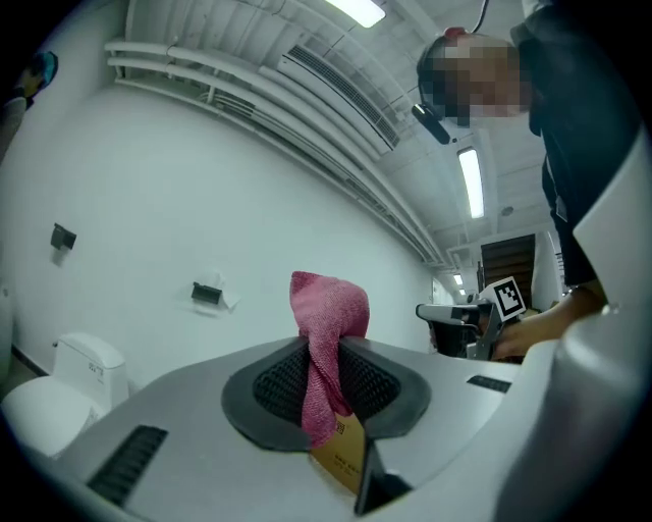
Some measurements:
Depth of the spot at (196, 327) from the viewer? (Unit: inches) 28.7 in
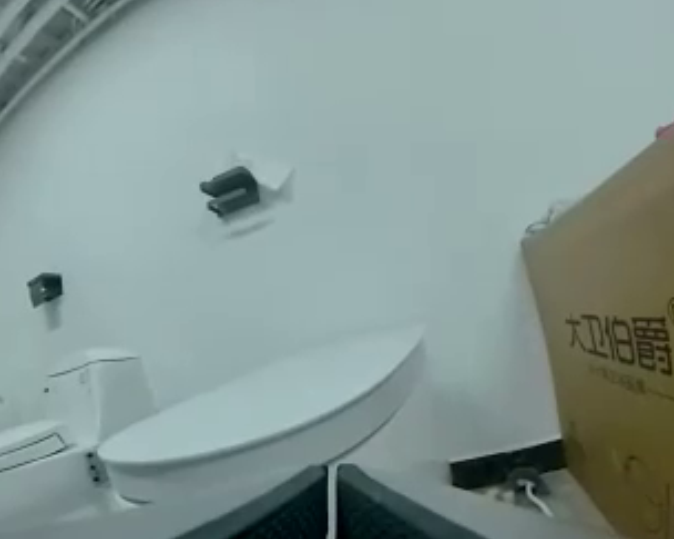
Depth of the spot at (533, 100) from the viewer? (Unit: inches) 34.5 in
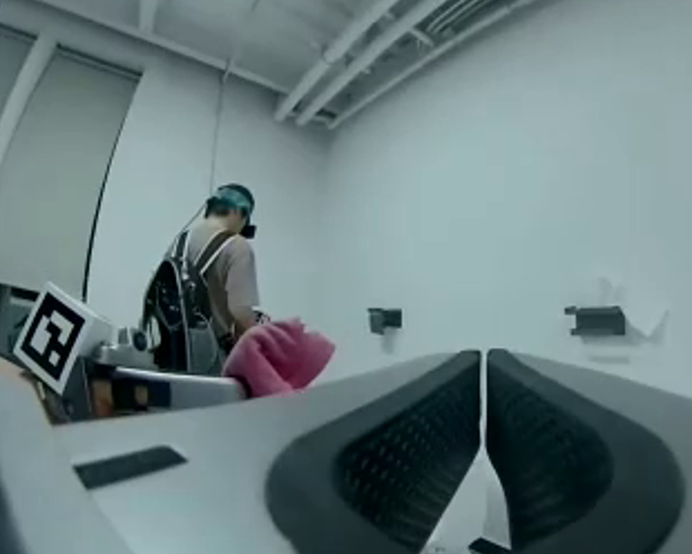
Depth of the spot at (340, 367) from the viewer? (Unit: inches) 93.8 in
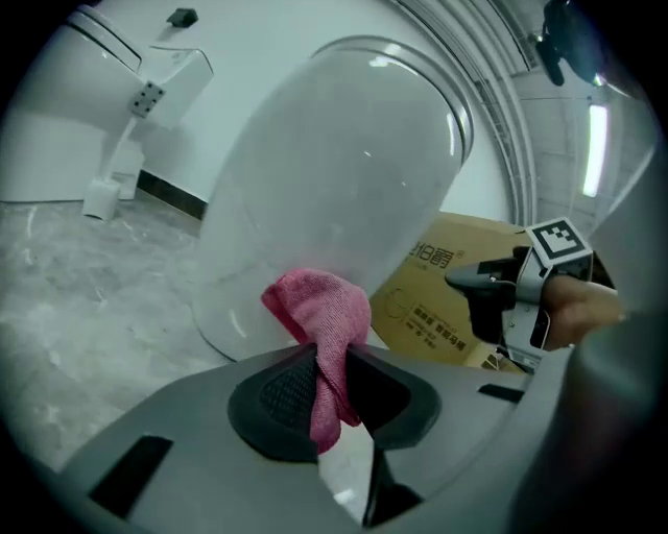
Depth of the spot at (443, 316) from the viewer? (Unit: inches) 18.3 in
